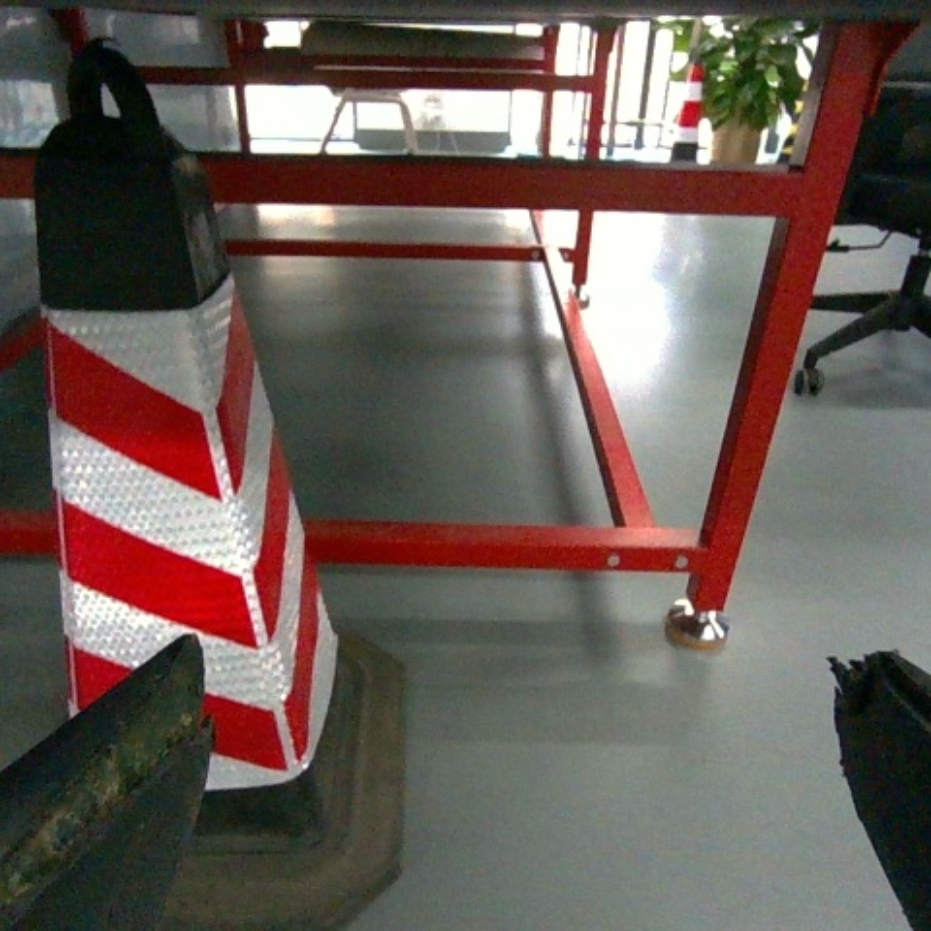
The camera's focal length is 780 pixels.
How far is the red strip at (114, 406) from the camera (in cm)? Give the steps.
Real size: about 12.2 cm
Opposite edges: (50, 368), (212, 464)
Size in pixels = sqrt((212 - 50)^2 + (464 - 368)^2) = 188 px
Depth = focal length * real size / size in pixels = 780 * 12.2 / 188 = 50.6 cm
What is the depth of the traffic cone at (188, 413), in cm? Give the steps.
Real size: about 16.4 cm
Opposite edges: (51, 428), (269, 405)
Size in pixels = sqrt((269 - 51)^2 + (428 - 405)^2) = 219 px
Depth = focal length * real size / size in pixels = 780 * 16.4 / 219 = 58.4 cm
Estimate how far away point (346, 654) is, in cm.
92.9
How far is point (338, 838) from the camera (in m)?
0.720
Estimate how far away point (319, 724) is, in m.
0.696
